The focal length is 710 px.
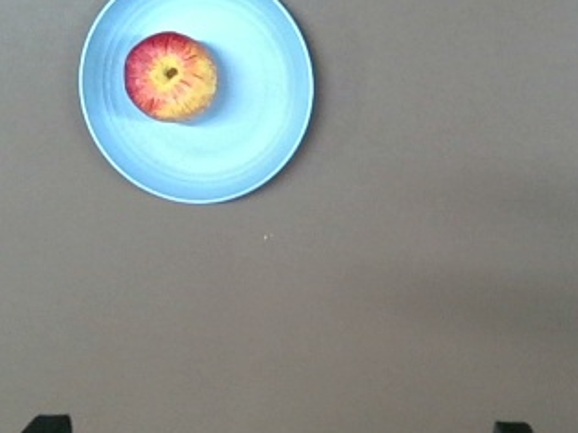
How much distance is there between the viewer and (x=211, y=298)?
66.6 cm

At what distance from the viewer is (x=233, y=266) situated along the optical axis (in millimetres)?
658

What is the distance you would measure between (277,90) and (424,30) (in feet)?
0.447

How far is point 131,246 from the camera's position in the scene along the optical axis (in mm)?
665

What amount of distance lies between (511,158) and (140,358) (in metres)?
0.389

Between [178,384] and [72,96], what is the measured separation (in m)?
0.284

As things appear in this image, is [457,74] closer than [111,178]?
Yes

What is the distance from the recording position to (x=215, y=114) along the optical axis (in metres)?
0.624

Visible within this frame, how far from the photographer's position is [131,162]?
0.630 meters

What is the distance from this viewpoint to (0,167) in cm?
66.2

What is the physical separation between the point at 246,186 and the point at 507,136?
23.1cm

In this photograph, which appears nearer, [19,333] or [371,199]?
[371,199]

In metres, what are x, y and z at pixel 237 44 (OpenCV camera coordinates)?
(-0.043, -0.147, 0.609)

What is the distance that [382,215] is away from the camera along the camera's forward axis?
0.635m

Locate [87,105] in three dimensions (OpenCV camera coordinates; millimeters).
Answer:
(-173, -96, 619)

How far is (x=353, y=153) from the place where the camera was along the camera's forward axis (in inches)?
24.67

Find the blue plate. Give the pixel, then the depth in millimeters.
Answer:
(248, 107), 619 millimeters

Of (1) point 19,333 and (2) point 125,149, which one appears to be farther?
(1) point 19,333

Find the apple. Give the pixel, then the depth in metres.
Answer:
(171, 76), 0.567 metres
